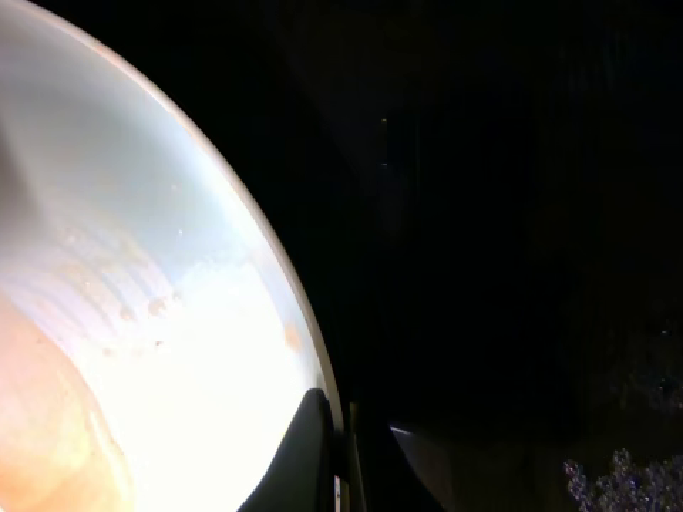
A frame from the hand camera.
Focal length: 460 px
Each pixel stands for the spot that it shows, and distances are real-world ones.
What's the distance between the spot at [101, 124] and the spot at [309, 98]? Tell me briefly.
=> That's roughly 4.7 cm.
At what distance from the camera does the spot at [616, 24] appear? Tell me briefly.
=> The camera is 7.9 cm from the spot at [616, 24].
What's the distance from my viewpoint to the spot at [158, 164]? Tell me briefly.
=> Estimated at 9.9 cm.
